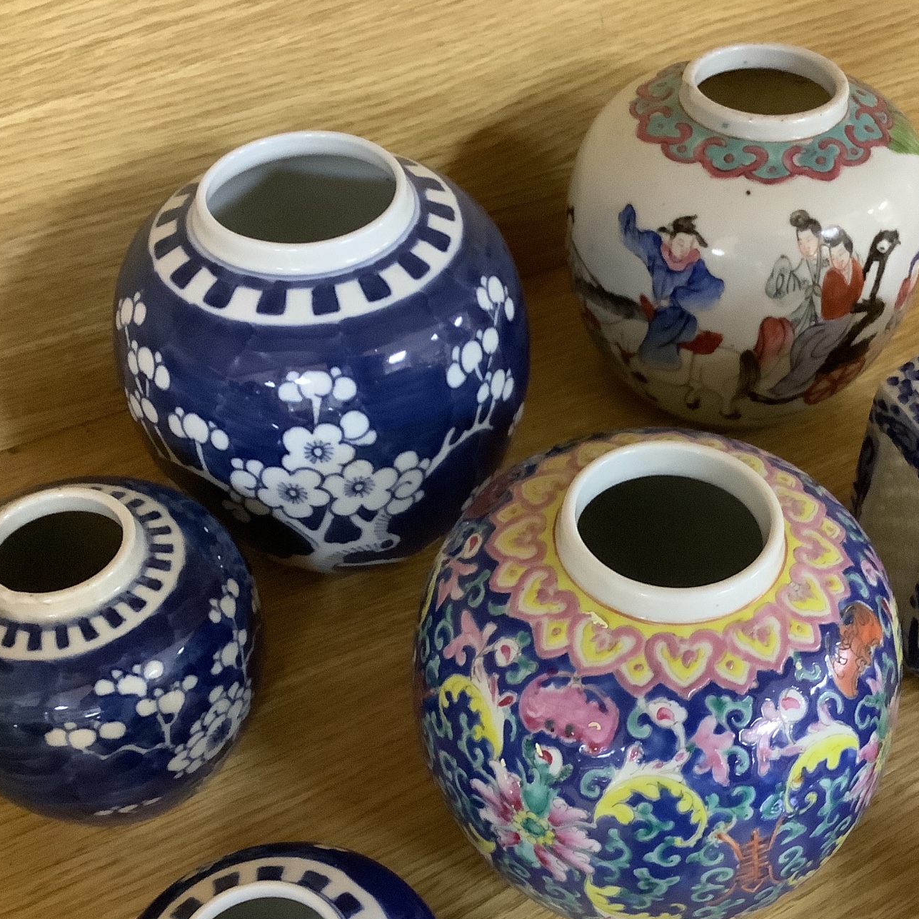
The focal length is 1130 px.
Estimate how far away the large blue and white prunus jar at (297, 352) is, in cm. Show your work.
Edge pixels: (322, 132), (322, 570)
Physical size ≈ 20.9 cm
Size in the image = 570 − 132 = 438 px
Depth = focal length × physical size ÷ size in the image = 1130 × 20.9 ÷ 438 = 53.9 cm
